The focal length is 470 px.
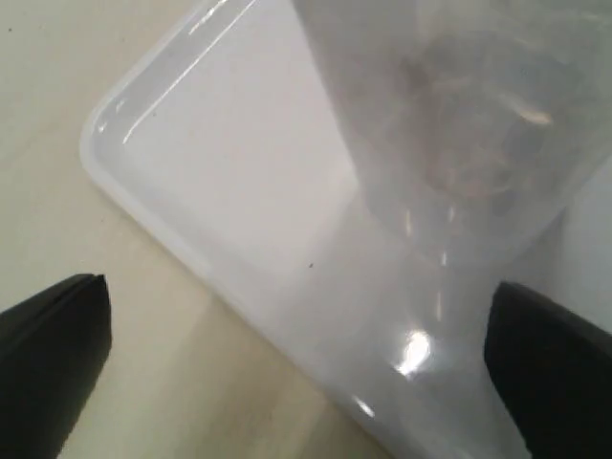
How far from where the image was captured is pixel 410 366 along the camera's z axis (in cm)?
14.5

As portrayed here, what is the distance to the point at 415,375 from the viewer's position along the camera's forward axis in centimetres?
14.4

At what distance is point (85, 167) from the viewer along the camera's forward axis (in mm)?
211

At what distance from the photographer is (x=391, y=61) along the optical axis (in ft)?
0.629

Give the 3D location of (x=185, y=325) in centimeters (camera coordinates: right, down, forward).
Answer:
(-4.3, 4.2, 17.0)

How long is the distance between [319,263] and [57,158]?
13.7 cm

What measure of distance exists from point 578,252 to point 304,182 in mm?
94

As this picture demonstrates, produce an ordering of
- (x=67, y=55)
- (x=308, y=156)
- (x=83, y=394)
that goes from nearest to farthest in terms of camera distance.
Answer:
(x=83, y=394) < (x=308, y=156) < (x=67, y=55)

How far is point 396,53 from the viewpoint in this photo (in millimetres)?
193

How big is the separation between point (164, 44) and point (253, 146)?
7.8cm

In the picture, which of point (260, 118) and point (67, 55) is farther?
point (67, 55)

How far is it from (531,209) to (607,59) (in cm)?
6.5

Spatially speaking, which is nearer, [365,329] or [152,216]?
[365,329]

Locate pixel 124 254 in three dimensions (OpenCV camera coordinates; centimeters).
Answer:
(-7.2, 1.9, 18.9)

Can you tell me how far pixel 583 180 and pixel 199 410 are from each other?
147 mm

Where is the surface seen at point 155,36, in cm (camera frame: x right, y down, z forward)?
(-7.3, -8.4, 23.3)

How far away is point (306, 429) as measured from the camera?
0.480 ft

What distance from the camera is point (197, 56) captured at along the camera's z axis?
221 mm

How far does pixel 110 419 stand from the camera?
164 millimetres

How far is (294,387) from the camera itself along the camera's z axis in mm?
152

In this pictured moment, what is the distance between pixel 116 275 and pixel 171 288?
26 millimetres

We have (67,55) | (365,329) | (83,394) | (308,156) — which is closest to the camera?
(83,394)

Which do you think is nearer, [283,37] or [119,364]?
[119,364]
